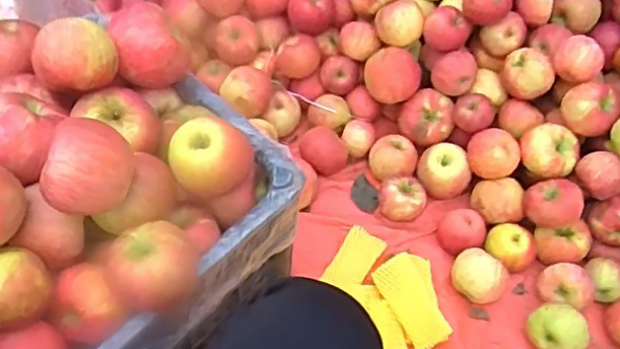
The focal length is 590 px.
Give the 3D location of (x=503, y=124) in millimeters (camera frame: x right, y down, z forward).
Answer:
(312, -81, 952)

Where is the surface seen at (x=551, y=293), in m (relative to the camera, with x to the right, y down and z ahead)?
(0.347, 0.171, 0.847)

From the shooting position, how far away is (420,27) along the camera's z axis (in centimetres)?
93.6

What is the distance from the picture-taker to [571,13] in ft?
3.074

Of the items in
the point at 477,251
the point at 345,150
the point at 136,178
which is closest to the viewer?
the point at 136,178

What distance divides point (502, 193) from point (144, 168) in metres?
0.582

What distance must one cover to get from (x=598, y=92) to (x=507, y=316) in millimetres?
352

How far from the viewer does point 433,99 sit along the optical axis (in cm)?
94.4

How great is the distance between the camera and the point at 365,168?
3.146 ft

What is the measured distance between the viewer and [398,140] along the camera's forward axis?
0.950m

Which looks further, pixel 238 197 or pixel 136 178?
pixel 238 197

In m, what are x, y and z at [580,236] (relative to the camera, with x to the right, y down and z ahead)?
(0.401, 0.092, 0.874)

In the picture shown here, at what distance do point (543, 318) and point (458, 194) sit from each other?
226mm

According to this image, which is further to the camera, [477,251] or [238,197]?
[477,251]

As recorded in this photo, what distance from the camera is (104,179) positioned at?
0.468 m

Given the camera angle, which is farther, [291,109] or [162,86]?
[291,109]

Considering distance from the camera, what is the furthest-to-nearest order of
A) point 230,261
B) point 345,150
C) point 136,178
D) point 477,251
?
1. point 345,150
2. point 477,251
3. point 230,261
4. point 136,178

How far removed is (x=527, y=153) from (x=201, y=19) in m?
0.563

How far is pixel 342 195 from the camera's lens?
3.142ft

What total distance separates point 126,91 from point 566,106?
65.5 cm

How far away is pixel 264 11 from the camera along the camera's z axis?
3.263 ft

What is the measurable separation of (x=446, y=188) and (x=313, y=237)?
8.95 inches

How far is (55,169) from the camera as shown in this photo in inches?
17.68
